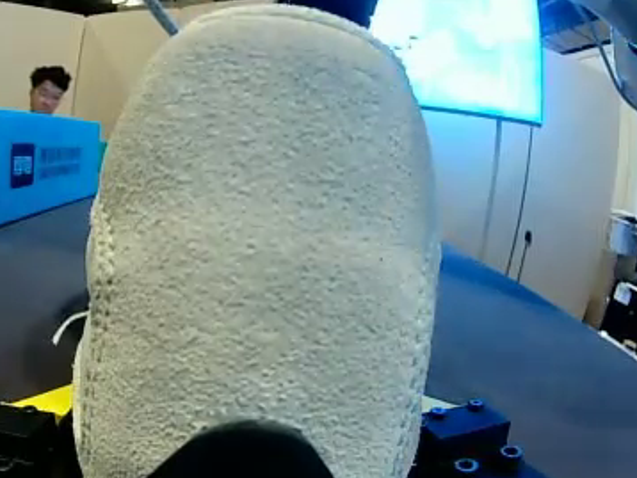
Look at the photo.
**Question:** If I drew a straight line from the surface at (x=538, y=80) to the surface at (x=538, y=217), how long would it be?
**Answer:** About 1.12 m, straight-line.

**Question:** how far away is the surface at (x=538, y=217) from the camera in this shot
**Answer:** 2.17 m, roughly.

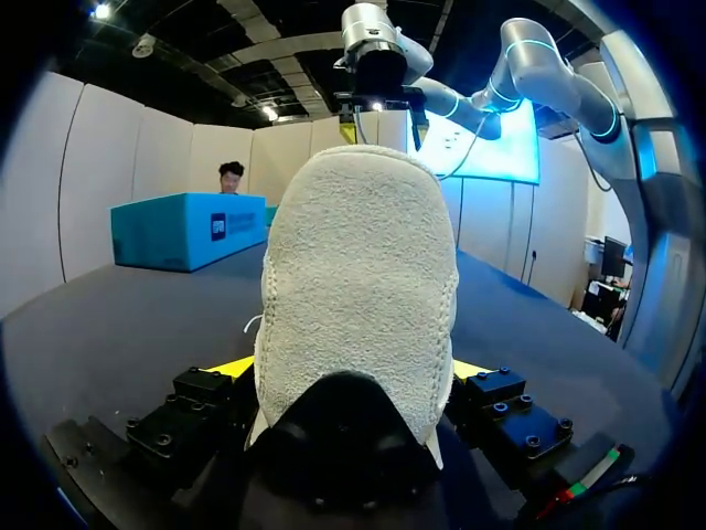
**Question:** If I drew a straight line from the surface at (x=533, y=366) to the surface at (x=297, y=220), how long would it be?
**Answer:** About 0.22 m, straight-line.

**Question:** how far away is the surface at (x=297, y=220) from the camera in this shot
**Answer:** 0.05 m, roughly.

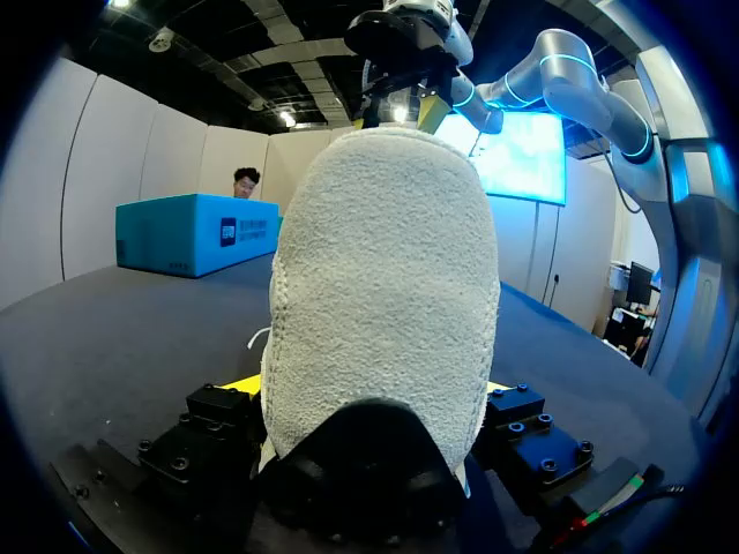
**Question:** If I drew a straight line from the surface at (x=211, y=164) to the surface at (x=326, y=307), how long would it be?
**Answer:** About 2.76 m, straight-line.

**Question:** how far away is the surface at (x=211, y=164) from the camera in this shot
**Answer:** 1.94 m, roughly.

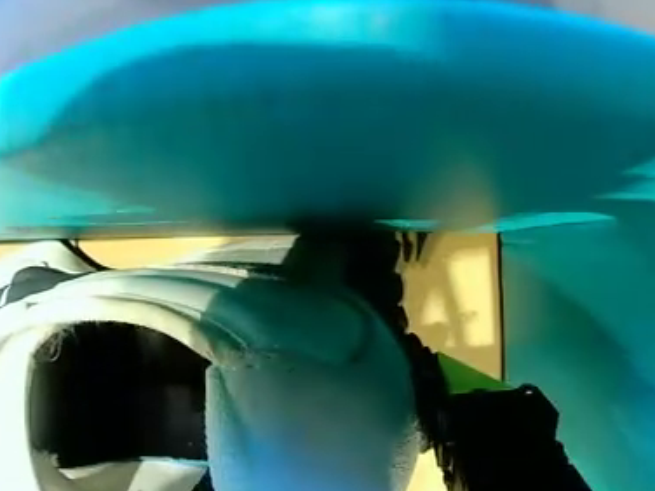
**Question:** If I drew a straight line from the surface at (x=420, y=469) to the surface at (x=441, y=242), how long would it be?
**Answer:** About 0.11 m, straight-line.

**Question:** how far away is the surface at (x=420, y=469) from the camera in this shot
**Answer:** 0.15 m, roughly.

